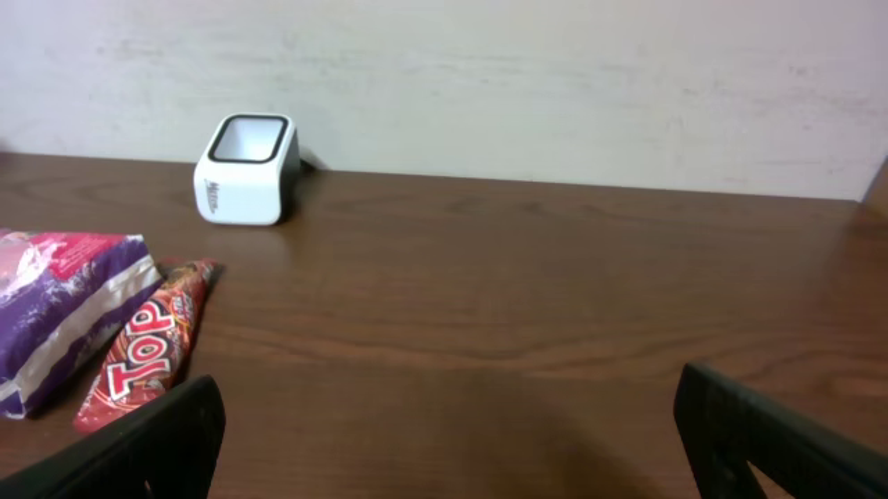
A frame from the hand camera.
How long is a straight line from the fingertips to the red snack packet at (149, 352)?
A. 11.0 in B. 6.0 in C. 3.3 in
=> A
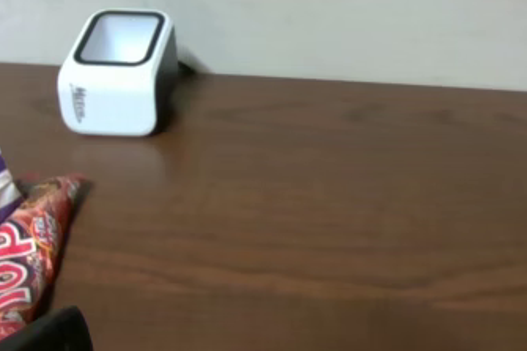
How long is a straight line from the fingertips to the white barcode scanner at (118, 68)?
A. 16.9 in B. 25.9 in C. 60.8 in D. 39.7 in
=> A
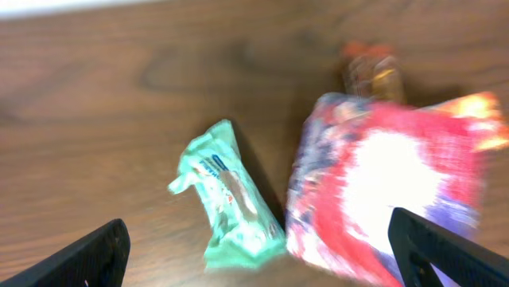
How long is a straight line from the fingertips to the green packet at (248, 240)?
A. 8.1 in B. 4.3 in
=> B
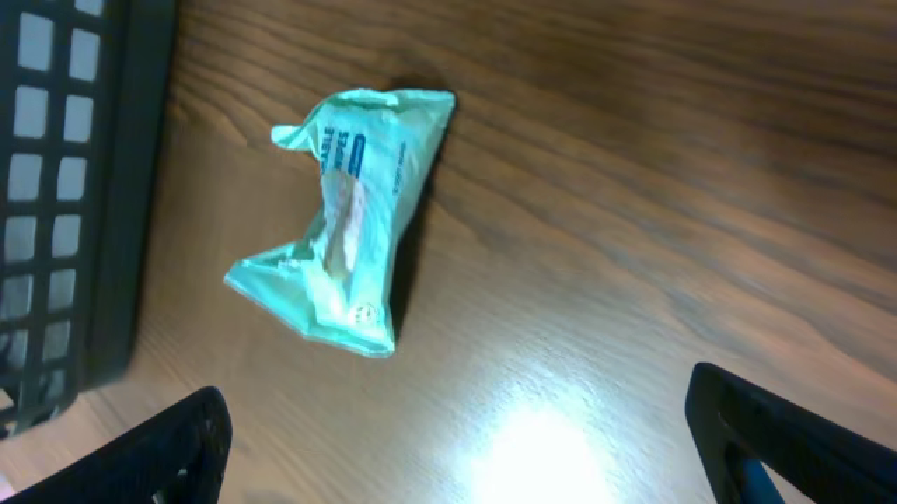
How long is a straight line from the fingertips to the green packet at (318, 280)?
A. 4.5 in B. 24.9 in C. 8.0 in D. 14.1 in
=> A
